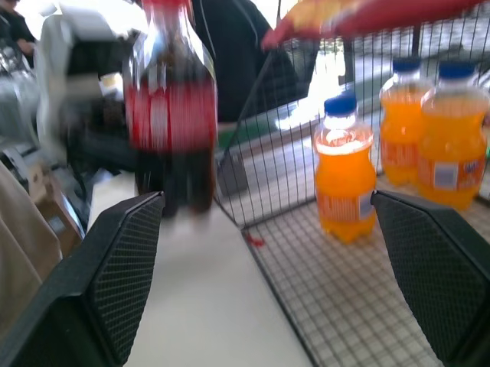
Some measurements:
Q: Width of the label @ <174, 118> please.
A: 3.7 centimeters.
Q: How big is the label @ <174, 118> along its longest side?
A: 5.2 centimeters.
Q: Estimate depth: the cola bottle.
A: 16.8 centimeters.
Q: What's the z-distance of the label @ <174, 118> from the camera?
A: 17.1 centimeters.
